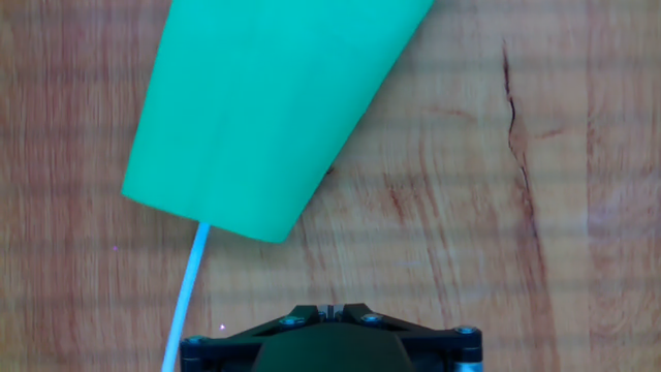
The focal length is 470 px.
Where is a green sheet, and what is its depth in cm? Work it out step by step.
Position in the image: (272, 67)
Edges: (156, 62), (356, 123)
Span in the image = √((356 − 156)² + (123 − 62)²) = 209 px
Physical span ≈ 13.8 cm
Distance = focal length × physical span / span in the image = 470 × 13.8 / 209 = 31.0 cm
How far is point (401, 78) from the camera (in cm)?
33.3
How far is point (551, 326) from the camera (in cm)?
33.9
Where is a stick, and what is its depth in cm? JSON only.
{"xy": [202, 228], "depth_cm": 33.1}
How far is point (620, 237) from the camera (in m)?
0.337
